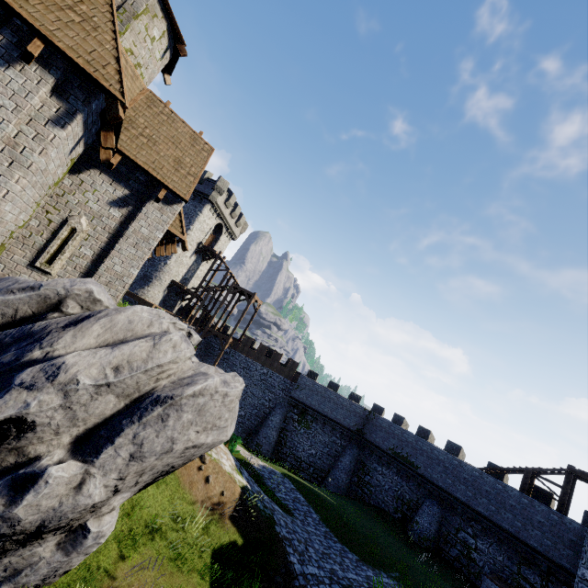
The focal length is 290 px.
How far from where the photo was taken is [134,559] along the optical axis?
292 inches

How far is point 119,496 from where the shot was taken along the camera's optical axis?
6.04 m

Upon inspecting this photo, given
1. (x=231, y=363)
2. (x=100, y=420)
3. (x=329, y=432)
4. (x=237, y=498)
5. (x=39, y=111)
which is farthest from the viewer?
(x=231, y=363)

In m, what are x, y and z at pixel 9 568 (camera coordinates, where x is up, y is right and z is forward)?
(-4.91, -5.09, 5.26)

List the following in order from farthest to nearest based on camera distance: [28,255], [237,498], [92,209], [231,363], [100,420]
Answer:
1. [231,363]
2. [237,498]
3. [92,209]
4. [28,255]
5. [100,420]

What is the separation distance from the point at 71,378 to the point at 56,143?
5147 mm

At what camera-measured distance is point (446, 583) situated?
57.6 feet

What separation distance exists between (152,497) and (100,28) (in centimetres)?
1252

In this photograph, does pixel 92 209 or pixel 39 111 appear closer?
pixel 39 111

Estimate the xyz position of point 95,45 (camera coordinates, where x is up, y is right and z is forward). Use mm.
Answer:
(5488, -4392, 6492)

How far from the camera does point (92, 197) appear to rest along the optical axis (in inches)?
360

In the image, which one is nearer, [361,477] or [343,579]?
[343,579]

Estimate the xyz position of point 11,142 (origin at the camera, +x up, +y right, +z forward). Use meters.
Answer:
(3.02, -5.65, 5.88)

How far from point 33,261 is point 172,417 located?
22.4 feet

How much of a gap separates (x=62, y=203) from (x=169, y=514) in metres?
9.97

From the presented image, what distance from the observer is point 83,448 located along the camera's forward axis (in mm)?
5066

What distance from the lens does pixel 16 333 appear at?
5348 mm

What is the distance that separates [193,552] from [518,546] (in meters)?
21.6

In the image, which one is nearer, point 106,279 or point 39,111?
point 39,111

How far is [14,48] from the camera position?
18.5 ft

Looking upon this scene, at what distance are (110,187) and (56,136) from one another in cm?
320

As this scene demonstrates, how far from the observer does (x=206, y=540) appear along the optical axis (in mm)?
8594

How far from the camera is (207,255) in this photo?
40.0 m
